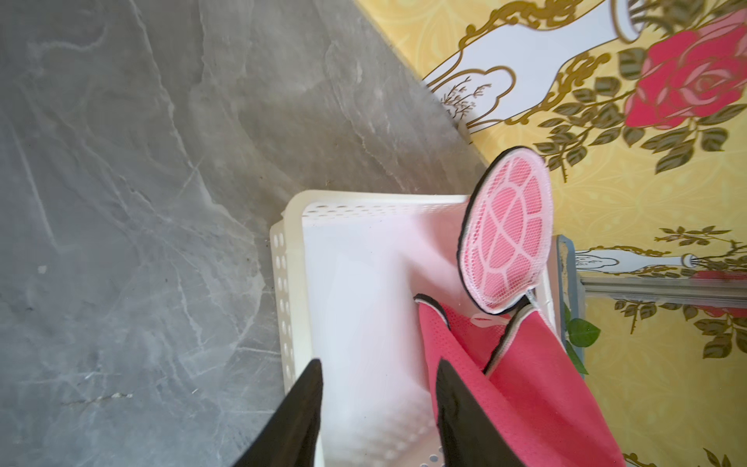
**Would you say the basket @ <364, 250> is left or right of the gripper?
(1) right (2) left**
(2)

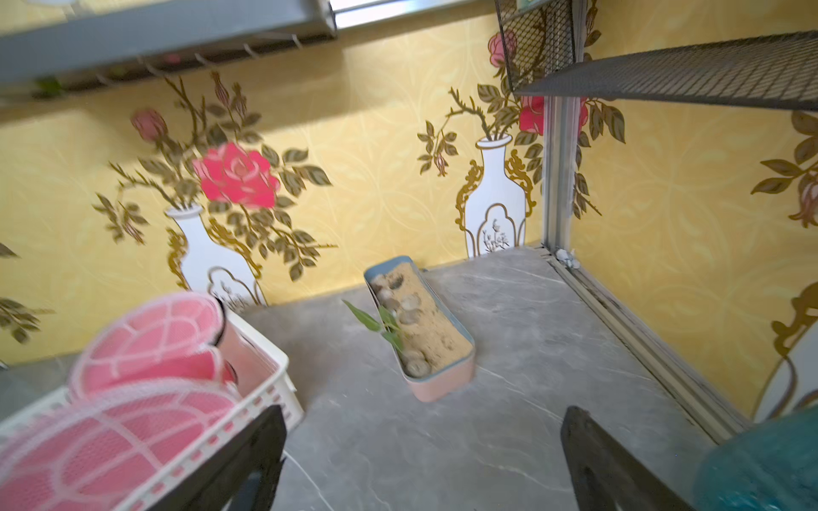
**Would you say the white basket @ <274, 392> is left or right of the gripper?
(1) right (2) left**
(2)

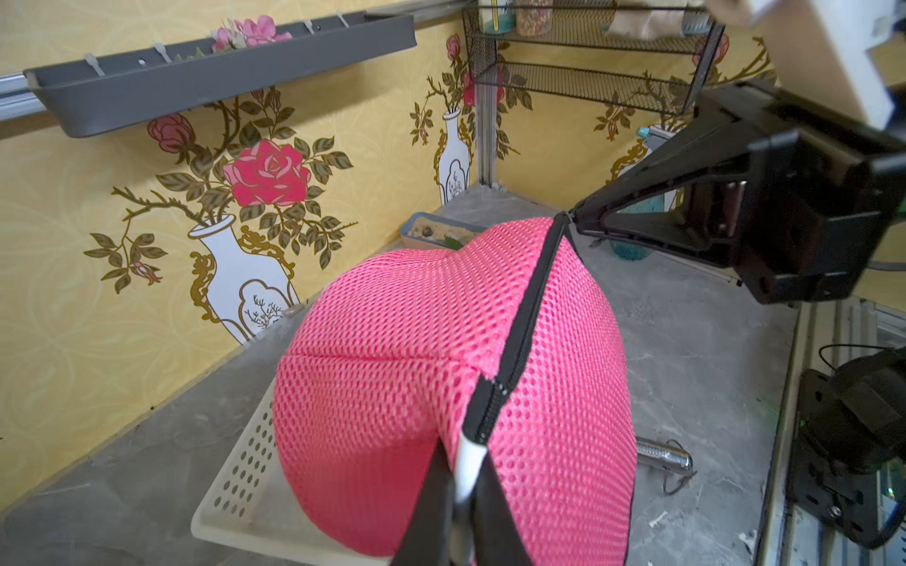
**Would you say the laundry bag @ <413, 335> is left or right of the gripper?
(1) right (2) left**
(2)

